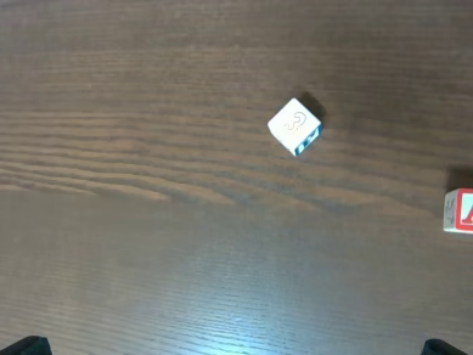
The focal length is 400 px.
Which of the two gets the larger horizontal pixel coordinate, the block @ <472, 206> or the cube @ <293, 125>?
a) the block b) the cube
a
As a shutter curtain closes across the frame starting from the left, which is hidden last, the cube @ <293, 125> or the block @ <472, 206>?
a) the block b) the cube
a
When a scanner sweeps this picture from top to bottom, does it reach the cube @ <293, 125> earlier than the block @ <472, 206>?
a) no b) yes
b
Cropping slivers off the image's lower edge, which object is lost sooner, the block @ <472, 206> or the cube @ <293, 125>?
a) the block b) the cube
a
